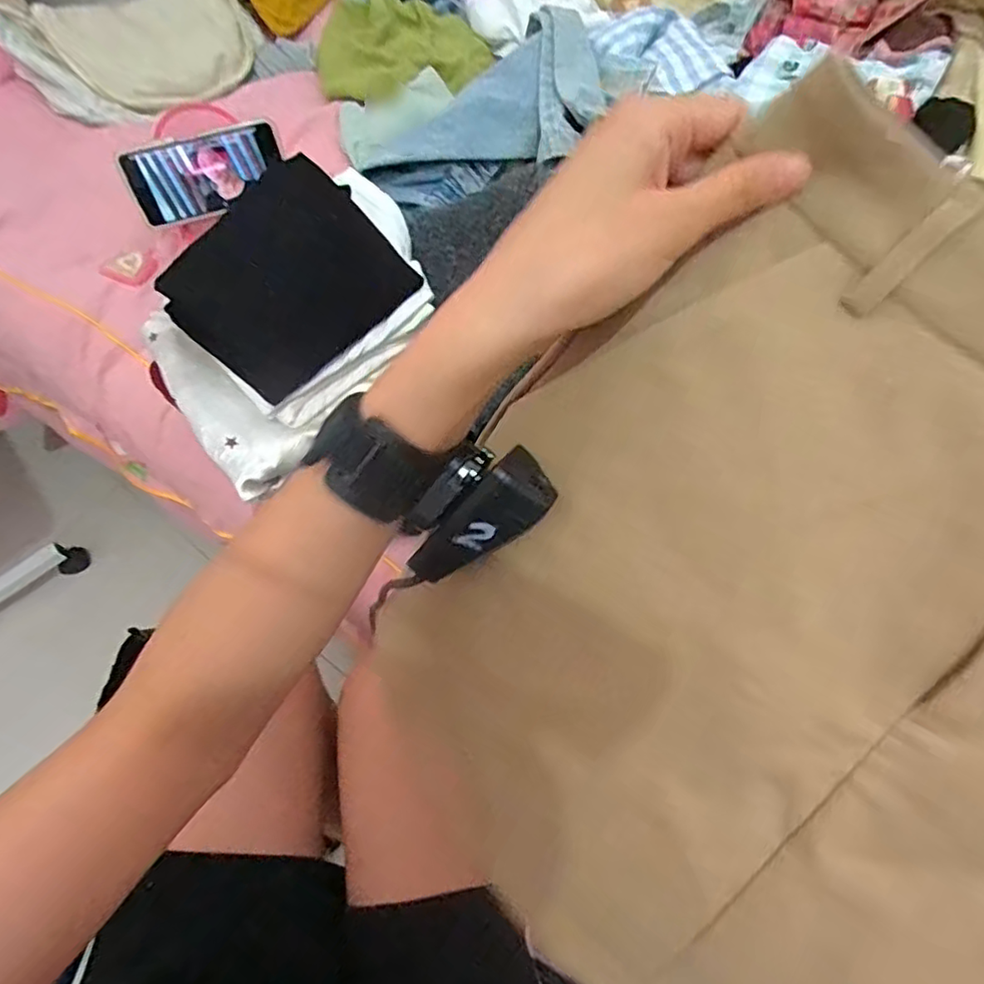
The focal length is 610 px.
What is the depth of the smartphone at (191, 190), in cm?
66.7
